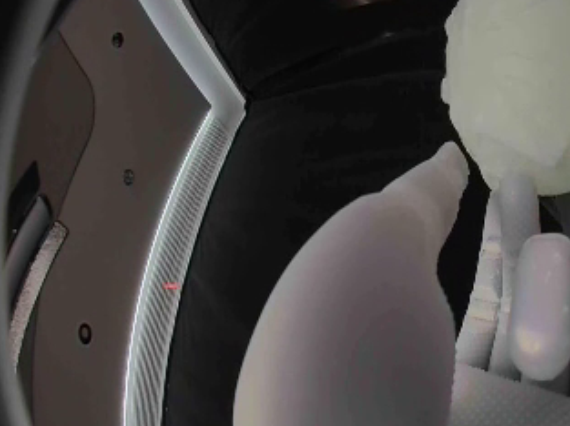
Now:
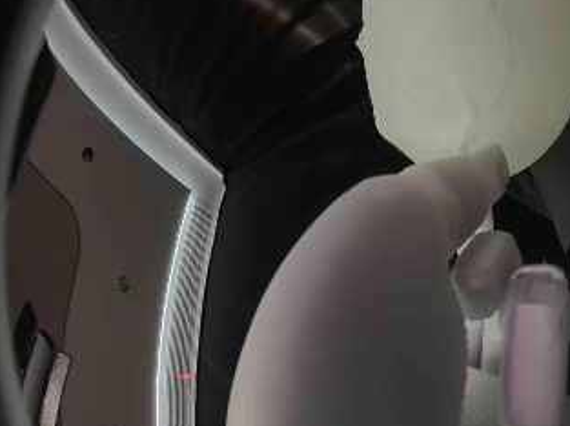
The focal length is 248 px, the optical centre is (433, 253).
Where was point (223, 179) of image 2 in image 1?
[244, 105]
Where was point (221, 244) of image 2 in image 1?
[230, 168]
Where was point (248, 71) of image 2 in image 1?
[290, 9]
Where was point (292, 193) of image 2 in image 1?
[310, 140]
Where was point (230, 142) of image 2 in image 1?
[257, 72]
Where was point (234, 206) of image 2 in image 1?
[250, 135]
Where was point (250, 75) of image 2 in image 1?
[291, 13]
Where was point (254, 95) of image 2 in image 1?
[290, 33]
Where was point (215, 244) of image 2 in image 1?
[225, 166]
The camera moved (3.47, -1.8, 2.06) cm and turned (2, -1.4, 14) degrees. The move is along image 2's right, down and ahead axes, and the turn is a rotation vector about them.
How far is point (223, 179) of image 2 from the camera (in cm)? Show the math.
Same point in image 1: (244, 105)
Lens distortion: too large to triangulate
Depth by eye ≈ 143.4 cm
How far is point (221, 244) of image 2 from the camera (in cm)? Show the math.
Same point in image 1: (230, 168)
Lens distortion: too large to triangulate
Depth by eye ≈ 126.6 cm
